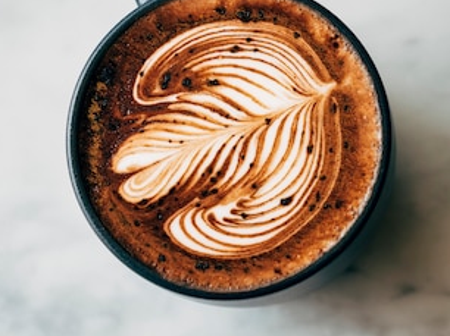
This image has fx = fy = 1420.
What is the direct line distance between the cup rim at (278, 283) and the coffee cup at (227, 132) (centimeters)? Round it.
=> 5 cm
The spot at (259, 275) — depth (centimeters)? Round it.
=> 37 cm
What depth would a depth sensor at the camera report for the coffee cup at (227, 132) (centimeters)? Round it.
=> 39 cm
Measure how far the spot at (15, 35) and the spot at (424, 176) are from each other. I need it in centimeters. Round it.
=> 14 cm
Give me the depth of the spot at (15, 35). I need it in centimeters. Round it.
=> 46 cm
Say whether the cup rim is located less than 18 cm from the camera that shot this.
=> no
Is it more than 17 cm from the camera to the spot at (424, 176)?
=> yes
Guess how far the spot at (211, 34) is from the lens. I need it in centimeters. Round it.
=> 39 cm
